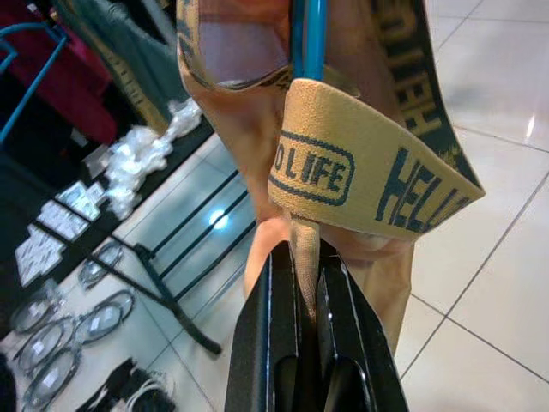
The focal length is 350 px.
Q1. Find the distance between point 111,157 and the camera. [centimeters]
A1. 147.5 cm

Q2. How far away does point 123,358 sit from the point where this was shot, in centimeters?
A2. 102.3 cm

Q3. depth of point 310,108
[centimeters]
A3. 7.3 cm

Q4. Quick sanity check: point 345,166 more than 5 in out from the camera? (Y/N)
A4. N

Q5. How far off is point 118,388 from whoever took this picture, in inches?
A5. 37.1 in

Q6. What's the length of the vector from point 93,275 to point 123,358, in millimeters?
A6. 359 mm

